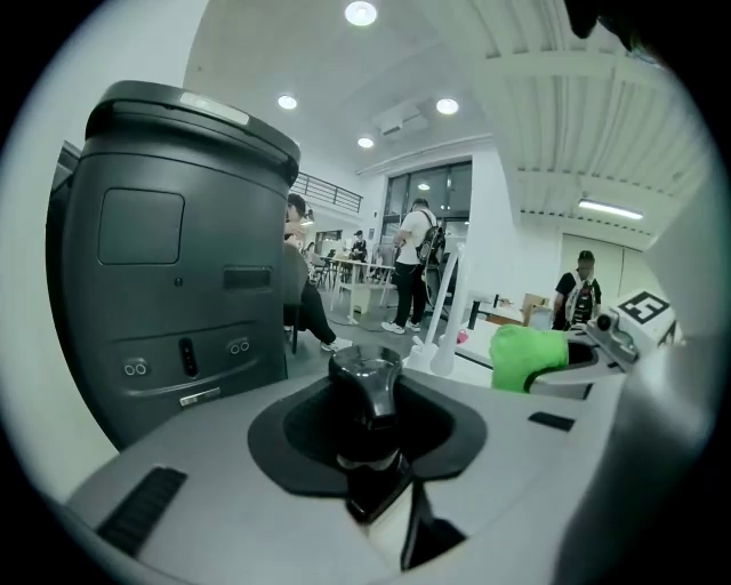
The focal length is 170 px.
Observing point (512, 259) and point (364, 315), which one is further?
point (512, 259)

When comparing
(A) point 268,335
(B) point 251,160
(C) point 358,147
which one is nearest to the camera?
(B) point 251,160

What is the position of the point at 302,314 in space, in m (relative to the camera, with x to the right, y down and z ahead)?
(-0.437, 0.205, 1.193)

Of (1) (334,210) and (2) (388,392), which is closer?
(2) (388,392)

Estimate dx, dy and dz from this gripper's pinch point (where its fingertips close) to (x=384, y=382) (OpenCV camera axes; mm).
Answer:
(3, -5, -30)

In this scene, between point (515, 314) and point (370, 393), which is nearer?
point (370, 393)

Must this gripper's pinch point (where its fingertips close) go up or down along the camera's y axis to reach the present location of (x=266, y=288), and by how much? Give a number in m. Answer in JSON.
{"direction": "up", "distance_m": 0.048}

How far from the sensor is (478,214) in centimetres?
379.3

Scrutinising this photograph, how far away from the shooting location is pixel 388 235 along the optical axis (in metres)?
5.98

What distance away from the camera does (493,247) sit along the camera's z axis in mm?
3570

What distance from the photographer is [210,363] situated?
28.0 centimetres

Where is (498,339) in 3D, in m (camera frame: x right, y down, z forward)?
(0.146, 0.058, 0.152)

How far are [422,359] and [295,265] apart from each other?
892mm

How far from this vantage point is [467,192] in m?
4.12

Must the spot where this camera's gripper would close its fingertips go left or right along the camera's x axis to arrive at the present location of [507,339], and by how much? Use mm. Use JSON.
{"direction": "right", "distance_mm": 142}

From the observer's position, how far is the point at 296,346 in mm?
1253

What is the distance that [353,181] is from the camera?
235.44 inches

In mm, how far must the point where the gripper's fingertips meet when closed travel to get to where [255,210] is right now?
392

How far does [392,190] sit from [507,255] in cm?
443.5

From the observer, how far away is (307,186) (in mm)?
4983

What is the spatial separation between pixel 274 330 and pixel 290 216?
3.035 ft

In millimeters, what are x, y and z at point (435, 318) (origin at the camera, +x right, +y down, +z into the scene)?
(170, 74, 379)

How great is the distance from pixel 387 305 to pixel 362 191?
17.204 feet

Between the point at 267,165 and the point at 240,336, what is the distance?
0.40 m

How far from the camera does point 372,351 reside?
0.320 ft

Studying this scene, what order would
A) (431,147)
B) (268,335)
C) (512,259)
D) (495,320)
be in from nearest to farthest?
(268,335)
(495,320)
(512,259)
(431,147)

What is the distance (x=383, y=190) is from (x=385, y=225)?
4.248ft
